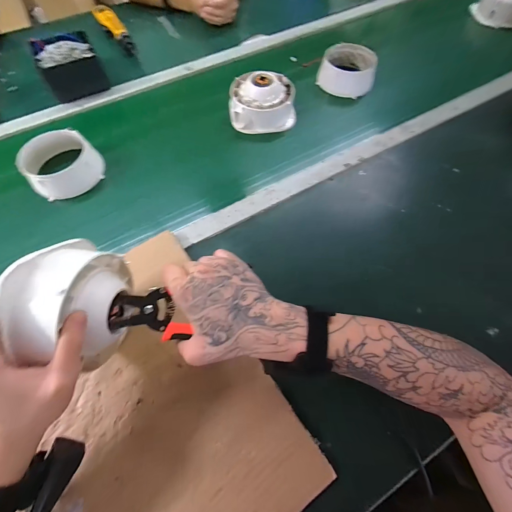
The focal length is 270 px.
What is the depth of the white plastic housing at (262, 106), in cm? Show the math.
Edges: (228, 102), (293, 102)
True size ≈ 13.7 cm
Size in pixels = 293 − 228 = 65 px
Depth = focal length × true size ÷ size in pixels = 270 × 13.7 ÷ 65 = 56.9 cm
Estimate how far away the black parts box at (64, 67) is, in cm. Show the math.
Edges: (59, 34), (81, 98)
True size ≈ 15.7 cm
Size in pixels = √((81 − 59)² + (98 − 34)²) = 68 px
Depth = focal length × true size ÷ size in pixels = 270 × 15.7 ÷ 68 = 62.3 cm
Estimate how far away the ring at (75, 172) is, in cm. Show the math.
Edges: (38, 135), (84, 193)
True size ≈ 14.0 cm
Size in pixels = √((84 − 38)² + (193 − 135)²) = 74 px
Depth = focal length × true size ÷ size in pixels = 270 × 14.0 ÷ 74 = 51.1 cm
